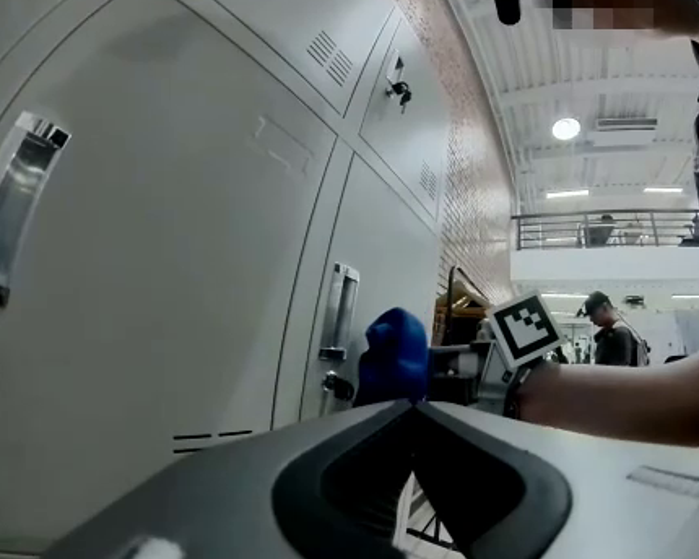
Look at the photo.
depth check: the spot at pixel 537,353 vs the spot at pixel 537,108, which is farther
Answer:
spot at pixel 537,108
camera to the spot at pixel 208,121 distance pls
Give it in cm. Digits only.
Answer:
16.9
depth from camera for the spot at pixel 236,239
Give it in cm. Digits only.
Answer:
19.2
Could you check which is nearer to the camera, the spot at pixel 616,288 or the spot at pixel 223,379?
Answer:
spot at pixel 223,379
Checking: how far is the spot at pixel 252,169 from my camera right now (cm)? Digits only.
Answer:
20.1
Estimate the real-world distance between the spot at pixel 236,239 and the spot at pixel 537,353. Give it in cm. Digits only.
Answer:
28.2
